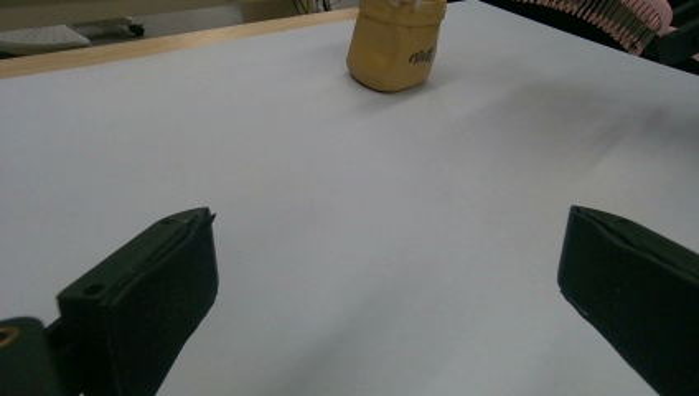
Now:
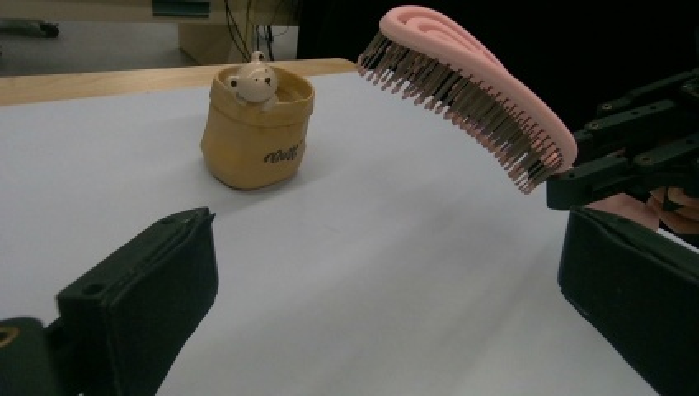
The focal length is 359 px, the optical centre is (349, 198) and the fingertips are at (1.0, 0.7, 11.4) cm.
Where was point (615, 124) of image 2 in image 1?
out of view
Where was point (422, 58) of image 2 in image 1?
out of view
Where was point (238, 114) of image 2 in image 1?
[390, 15]
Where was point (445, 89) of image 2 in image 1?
out of view
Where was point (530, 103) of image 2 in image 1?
out of view
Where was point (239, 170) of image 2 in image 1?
[387, 72]
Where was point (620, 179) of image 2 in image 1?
out of view
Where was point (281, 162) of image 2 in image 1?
[420, 63]
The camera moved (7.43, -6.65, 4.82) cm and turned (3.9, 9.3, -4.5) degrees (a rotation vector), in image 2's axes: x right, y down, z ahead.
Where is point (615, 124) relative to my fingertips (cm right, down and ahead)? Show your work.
Same point in image 1: out of view, so can't triangulate
Depth ≈ 21.2 cm
Right of the camera ≈ 15.9 cm
Down from the camera ≈ -4.4 cm
From the fingertips = (right, down, depth) - fingertips = (15.9, -4.4, 21.2) - (1.0, 0.7, 11.4) = (14.9, -5.1, 9.8) cm
If I closed now, would that point be between the fingertips? no
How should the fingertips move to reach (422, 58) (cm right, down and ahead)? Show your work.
Same point in image 1: out of view, so can't triangulate
Depth ≈ 15.2 cm
Right of the camera = (x - centre x) × depth / focal length = (422 - 349) × 15.2 / 359 = 3.1 cm
Down from the camera = (y - centre y) × depth / focal length = (58 - 198) × 15.2 / 359 = -5.9 cm
From the fingertips = (right, down, depth) - fingertips = (3.1, -5.9, 15.2) - (1.0, 0.7, 11.4) = (2.1, -6.6, 3.8) cm
If I closed now, would that point be between the fingertips? no
